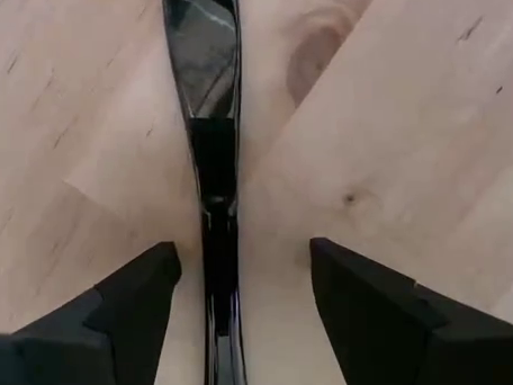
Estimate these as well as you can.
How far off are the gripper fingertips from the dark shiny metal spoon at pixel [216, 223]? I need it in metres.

About 0.013m.

